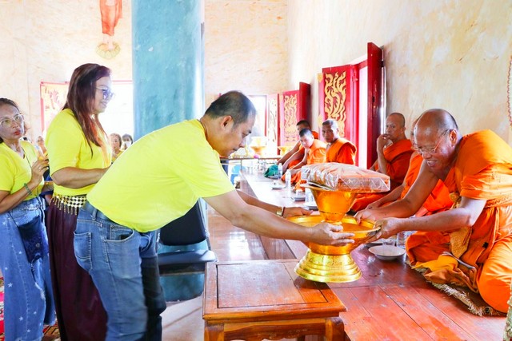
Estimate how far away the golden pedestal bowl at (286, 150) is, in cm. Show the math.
Endpoints: (277, 148), (293, 147)
Physical span ≈ 33.7 cm
Span in pixels = sqrt((293 - 277)^2 + (148 - 147)^2) = 16 px
Focal length ≈ 420 px
Depth = focal length * physical span / span in pixels = 420 * 33.7 / 16 = 884.6 cm
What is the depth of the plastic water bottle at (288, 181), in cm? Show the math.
Endpoints: (288, 169), (288, 191)
Physical span ≈ 26.3 cm
Span in pixels = 191 - 169 = 22 px
Depth = focal length * physical span / span in pixels = 420 * 26.3 / 22 = 502.1 cm
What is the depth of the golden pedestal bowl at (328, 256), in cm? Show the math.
Endpoints: (295, 223), (372, 223)
Physical span ≈ 28.5 cm
Span in pixels = 372 - 295 = 77 px
Depth = focal length * physical span / span in pixels = 420 * 28.5 / 77 = 155.5 cm
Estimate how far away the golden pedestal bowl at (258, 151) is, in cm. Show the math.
Endpoints: (250, 147), (265, 147)
Physical span ≈ 34.2 cm
Span in pixels = 265 - 250 = 15 px
Depth = focal length * physical span / span in pixels = 420 * 34.2 / 15 = 957.6 cm
